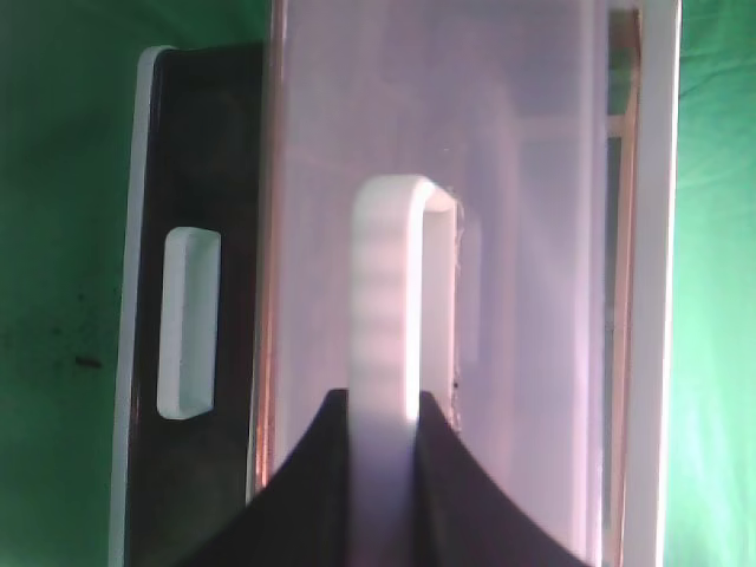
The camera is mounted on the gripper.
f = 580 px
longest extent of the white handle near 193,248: 11.1 centimetres
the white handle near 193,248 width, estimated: 3.4 centimetres
